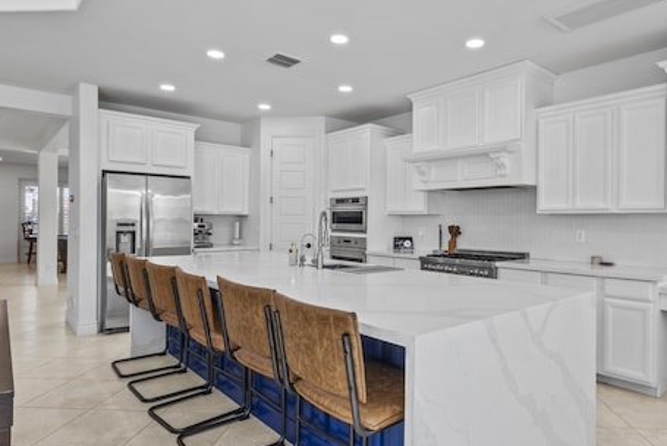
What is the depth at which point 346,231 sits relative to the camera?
19.2 ft

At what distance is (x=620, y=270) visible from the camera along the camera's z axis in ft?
11.0

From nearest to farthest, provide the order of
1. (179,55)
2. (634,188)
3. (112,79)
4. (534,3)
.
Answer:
(534,3) < (634,188) < (179,55) < (112,79)

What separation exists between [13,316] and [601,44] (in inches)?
273

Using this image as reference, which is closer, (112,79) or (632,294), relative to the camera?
(632,294)

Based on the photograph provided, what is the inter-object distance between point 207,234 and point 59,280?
15.9 feet

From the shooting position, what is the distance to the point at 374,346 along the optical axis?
2.22m

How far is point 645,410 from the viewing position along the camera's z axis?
2.87m

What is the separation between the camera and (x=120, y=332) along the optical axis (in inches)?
201

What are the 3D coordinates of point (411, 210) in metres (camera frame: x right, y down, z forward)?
(0.90, -0.14, 5.28)

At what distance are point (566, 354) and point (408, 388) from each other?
971 millimetres

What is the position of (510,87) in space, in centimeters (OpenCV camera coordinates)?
(157, -119, 399)

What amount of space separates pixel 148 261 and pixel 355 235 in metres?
2.90

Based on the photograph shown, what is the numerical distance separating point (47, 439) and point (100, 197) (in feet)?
9.70

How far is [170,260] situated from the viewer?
376 centimetres

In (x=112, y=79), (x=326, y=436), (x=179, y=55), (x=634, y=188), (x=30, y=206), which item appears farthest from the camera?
(x=30, y=206)

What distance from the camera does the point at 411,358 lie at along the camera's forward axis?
1.43 m

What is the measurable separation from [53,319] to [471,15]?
5.65 m

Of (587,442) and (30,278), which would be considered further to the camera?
(30,278)

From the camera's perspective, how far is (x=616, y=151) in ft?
11.3

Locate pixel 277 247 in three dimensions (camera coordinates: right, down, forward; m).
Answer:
(-0.71, 0.32, 6.17)

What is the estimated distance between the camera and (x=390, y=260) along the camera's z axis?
5.16 metres

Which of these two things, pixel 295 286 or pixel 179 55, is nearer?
pixel 295 286
